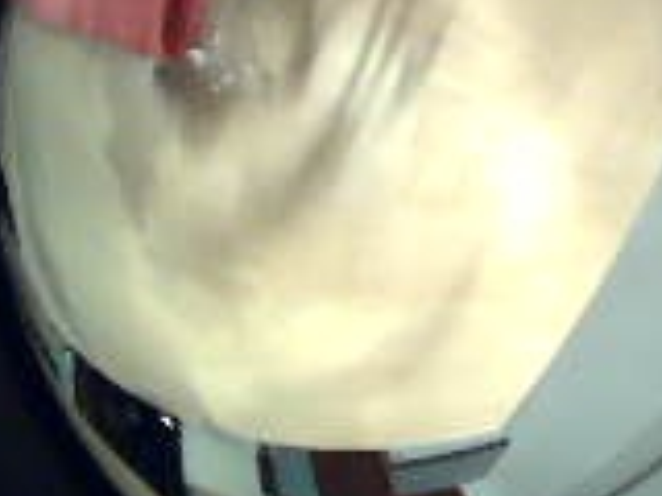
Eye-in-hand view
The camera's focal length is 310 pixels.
<question>depth from camera for the spot at pixel (x=374, y=105)
Tell me briefly.</question>
<answer>0.133 m.</answer>
<question>What's the z-distance of the spot at pixel (x=378, y=134) from the camera? Tell me briefly.</question>
<answer>About 0.141 m from the camera.</answer>
<question>Depth comparison between the spot at pixel (x=523, y=250) and the spot at pixel (x=316, y=353): which is farther? Tell me briefly.</question>
<answer>It would be the spot at pixel (x=316, y=353).</answer>
